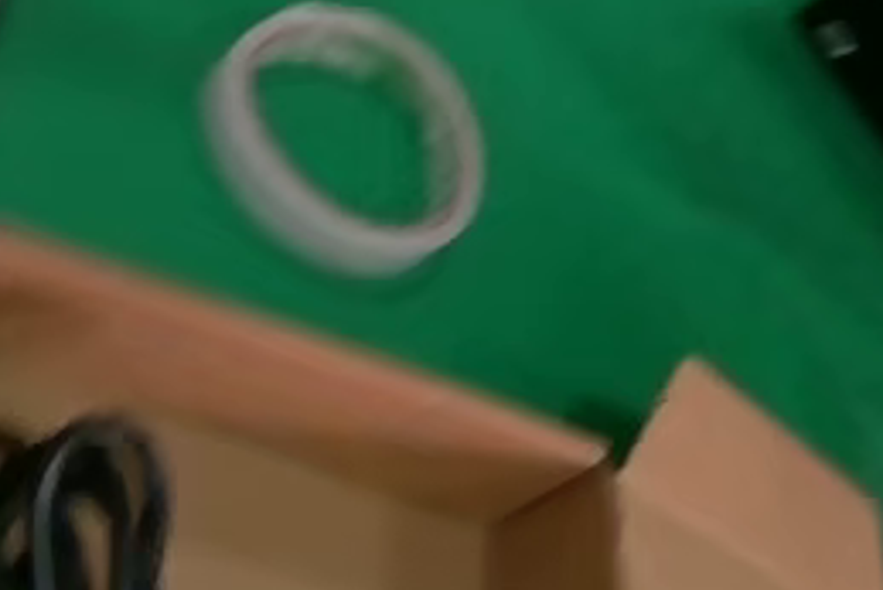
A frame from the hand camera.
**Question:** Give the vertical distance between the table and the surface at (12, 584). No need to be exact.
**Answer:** Roughly 18 mm.

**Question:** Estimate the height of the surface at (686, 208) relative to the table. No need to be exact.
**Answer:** Roughly 0 mm.

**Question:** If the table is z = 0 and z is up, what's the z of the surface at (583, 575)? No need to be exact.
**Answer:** Roughly 36 mm.

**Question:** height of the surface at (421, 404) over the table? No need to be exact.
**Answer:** Roughly 45 mm.

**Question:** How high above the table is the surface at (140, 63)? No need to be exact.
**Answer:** Roughly 0 mm.

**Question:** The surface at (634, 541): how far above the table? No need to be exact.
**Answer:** Roughly 48 mm.

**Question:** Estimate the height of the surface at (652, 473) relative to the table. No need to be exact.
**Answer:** Roughly 49 mm.

